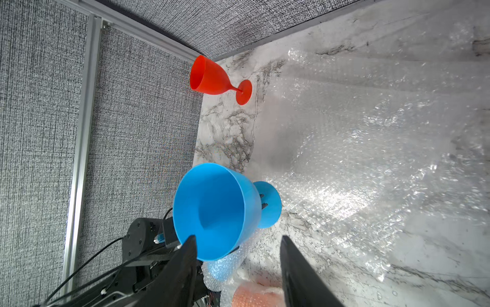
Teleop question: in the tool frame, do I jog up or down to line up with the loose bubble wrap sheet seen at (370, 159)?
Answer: Down.
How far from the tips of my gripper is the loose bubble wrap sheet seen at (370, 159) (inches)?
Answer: 11.7 inches.
